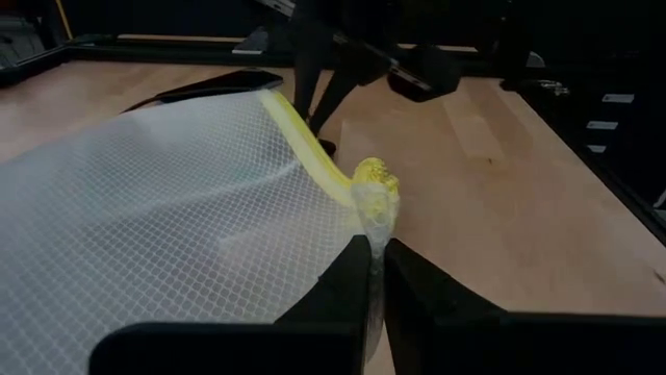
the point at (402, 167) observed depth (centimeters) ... 33
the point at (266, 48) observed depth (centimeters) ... 55
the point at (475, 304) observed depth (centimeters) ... 6
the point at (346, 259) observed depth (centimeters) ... 8
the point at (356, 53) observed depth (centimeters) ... 25
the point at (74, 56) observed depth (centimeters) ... 58
